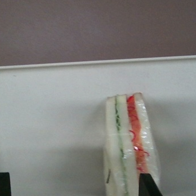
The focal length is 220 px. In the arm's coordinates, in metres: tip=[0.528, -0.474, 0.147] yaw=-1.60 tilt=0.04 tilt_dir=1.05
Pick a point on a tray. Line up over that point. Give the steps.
Tray: pixel (35, 131)
Where the gripper would land: (86, 128)
Offset right in the picture: about -0.073 m
Offset up in the picture: about -0.004 m
Picture right, in the arm's axes = (cos(yaw), sin(yaw)) = (cos(-1.60), sin(-1.60)) = (-0.029, -1.000)
Picture up, in the arm's axes = (-sin(yaw), cos(yaw)) = (1.000, -0.029)
Move = offset right * picture right + offset up * picture up = -0.073 * (-0.029, -1.000) + (-0.004) * (1.000, -0.029) = (-0.002, 0.073) m
New position = tip + move = (0.528, -0.474) + (-0.002, 0.073) = (0.526, -0.401) m
Distance to move = sqrt((-0.002)^2 + 0.073^2) = 0.073 m
Lined up before the move (within 0.02 m)? 0.073 >= 0.02, so no
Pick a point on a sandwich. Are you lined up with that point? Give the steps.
Sandwich: pixel (128, 154)
Where the gripper would land: (86, 128)
Offset right in the picture: about 0.049 m
Offset up in the picture: about -0.014 m
Picture right, in the arm's axes = (cos(yaw), sin(yaw)) = (cos(-1.60), sin(-1.60)) = (-0.029, -1.000)
Picture up, in the arm's axes = (-sin(yaw), cos(yaw)) = (1.000, -0.029)
Move = offset right * picture right + offset up * picture up = 0.049 * (-0.029, -1.000) + (-0.014) * (1.000, -0.029) = (-0.015, -0.049) m
New position = tip + move = (0.528, -0.474) + (-0.015, -0.049) = (0.513, -0.523) m
Distance to move = sqrt((-0.015)^2 + (-0.049)^2) = 0.051 m
Lined up (within 0.02 m)? 0.051 >= 0.02, so no
